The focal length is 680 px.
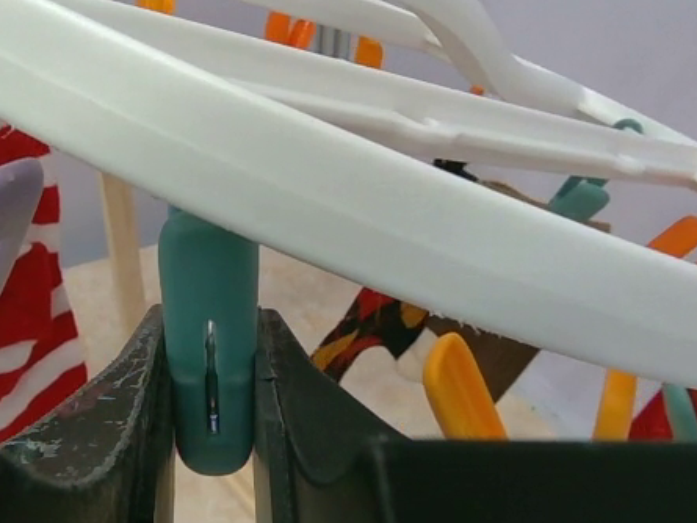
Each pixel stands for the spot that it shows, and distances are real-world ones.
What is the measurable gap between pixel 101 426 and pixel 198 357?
0.103 feet

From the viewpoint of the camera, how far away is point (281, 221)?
89 millimetres

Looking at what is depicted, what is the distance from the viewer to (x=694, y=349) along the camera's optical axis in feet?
0.355

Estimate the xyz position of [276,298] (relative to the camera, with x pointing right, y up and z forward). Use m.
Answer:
(-0.086, -0.042, 0.787)

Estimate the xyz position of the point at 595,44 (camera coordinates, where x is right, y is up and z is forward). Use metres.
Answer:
(0.202, 0.180, 0.588)

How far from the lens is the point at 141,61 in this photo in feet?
0.269

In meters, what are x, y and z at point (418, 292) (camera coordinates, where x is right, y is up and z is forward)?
(0.009, -0.004, 0.097)

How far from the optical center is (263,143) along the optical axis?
8.6 cm

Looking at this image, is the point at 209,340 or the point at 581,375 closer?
the point at 209,340

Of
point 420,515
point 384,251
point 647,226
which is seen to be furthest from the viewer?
point 647,226

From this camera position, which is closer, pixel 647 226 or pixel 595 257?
pixel 595 257

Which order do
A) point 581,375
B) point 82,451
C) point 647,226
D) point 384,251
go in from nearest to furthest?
point 82,451 → point 384,251 → point 647,226 → point 581,375

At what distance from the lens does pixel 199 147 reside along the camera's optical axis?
8.5 cm

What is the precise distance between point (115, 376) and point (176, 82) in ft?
0.147

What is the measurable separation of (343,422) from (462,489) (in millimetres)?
53

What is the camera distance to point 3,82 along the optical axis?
0.266 ft

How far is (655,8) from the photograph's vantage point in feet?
1.786

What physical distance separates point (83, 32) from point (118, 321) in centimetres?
69.2

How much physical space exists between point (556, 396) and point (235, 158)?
2.190ft

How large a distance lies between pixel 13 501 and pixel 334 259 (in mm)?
61

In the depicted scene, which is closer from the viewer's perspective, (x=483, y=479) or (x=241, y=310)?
(x=483, y=479)

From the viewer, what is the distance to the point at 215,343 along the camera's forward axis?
111mm

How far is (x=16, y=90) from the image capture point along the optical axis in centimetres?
8.1
